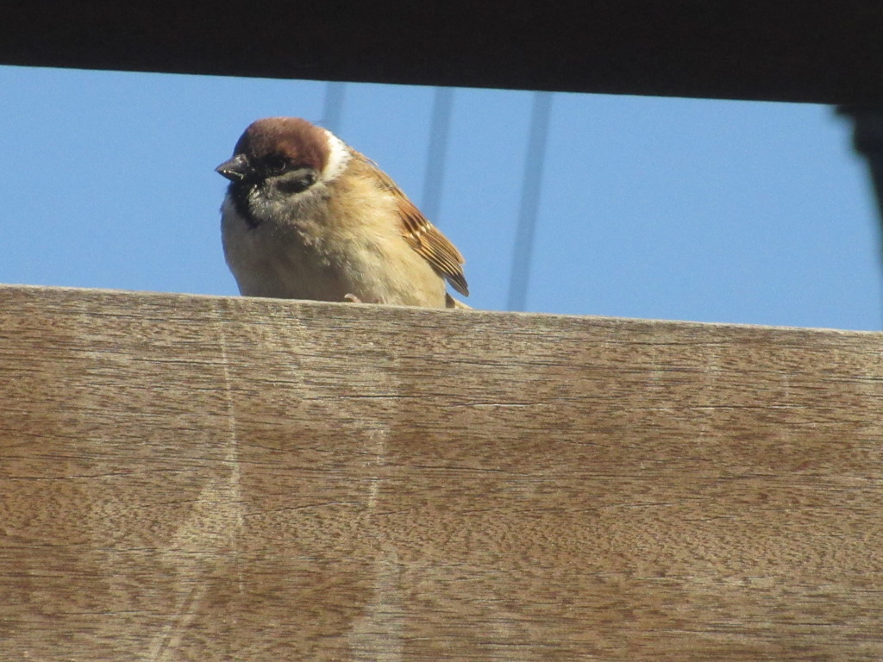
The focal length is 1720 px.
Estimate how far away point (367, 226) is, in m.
0.596
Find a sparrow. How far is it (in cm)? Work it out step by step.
Location: (327, 223)
Edge pixels: (217, 167), (468, 306)
Size in pixels = √((468 − 217)² + (306 − 167)²) = 287 px
True size ≈ 10.0 cm
Depth = focal length × true size ÷ size in pixels = 1720 × 10.0 ÷ 287 = 59.9 cm
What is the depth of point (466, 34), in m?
0.437
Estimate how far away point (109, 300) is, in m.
0.365
